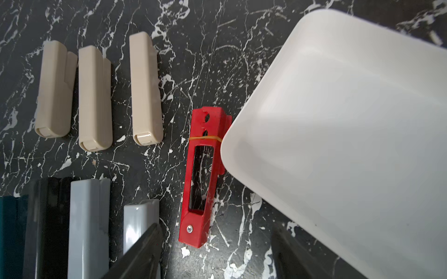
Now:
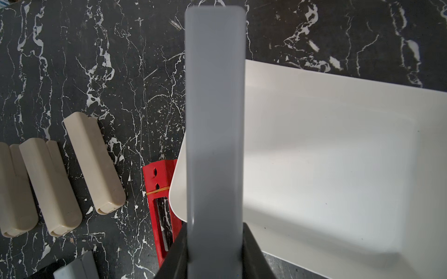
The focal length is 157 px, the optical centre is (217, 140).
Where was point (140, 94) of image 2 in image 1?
[209, 40]
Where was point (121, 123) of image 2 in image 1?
[180, 63]
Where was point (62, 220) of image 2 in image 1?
[96, 134]
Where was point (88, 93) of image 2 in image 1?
[156, 25]
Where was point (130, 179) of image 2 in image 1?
[172, 121]
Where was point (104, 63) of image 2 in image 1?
[181, 1]
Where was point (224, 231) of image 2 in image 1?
moved
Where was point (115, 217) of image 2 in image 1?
[145, 154]
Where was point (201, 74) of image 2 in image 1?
out of view
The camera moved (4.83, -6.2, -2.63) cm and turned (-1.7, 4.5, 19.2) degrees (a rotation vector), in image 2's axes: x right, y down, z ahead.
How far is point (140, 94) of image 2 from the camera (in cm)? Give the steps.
In image 1: (209, 40)
Lens distortion: small, but non-square pixels can throw off triangulation
Estimated depth ≈ 25.1 cm
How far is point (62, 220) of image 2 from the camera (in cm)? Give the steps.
In image 1: (96, 134)
Lens distortion: small, but non-square pixels can throw off triangulation
Estimated depth ≈ 22.1 cm
